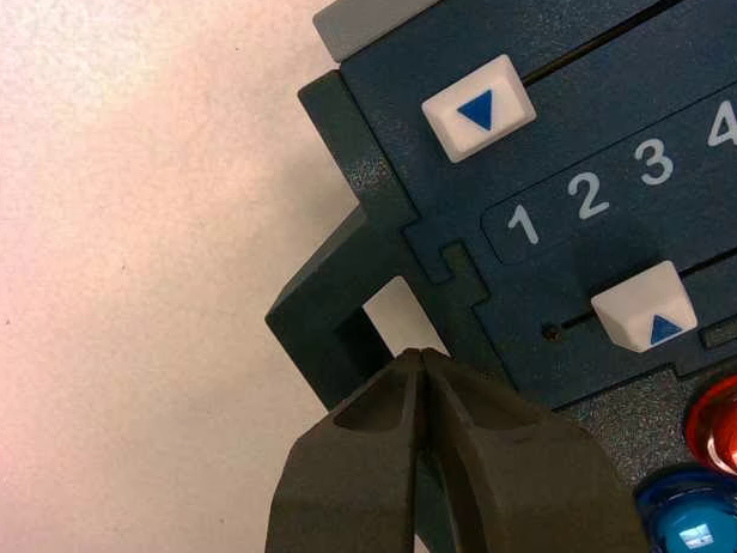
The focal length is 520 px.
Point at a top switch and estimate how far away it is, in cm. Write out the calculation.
Pixel: (479, 110)
Endpoints: (436, 133), (522, 84)
Span in the image = sqrt((522 - 436)^2 + (133 - 84)^2) = 99 px
True span ≈ 1.8 cm
Depth = focal length * true span / span in the image = 520 * 1.8 / 99 = 9.5 cm
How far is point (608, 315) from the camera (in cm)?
11.1
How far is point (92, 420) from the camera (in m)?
0.253
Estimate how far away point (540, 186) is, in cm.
10.9
